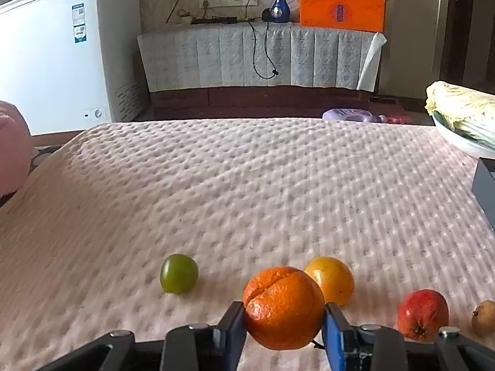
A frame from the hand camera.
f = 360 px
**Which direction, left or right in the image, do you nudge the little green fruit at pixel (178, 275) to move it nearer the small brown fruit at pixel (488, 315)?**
right

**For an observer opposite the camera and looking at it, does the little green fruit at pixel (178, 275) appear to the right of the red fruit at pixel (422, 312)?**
yes

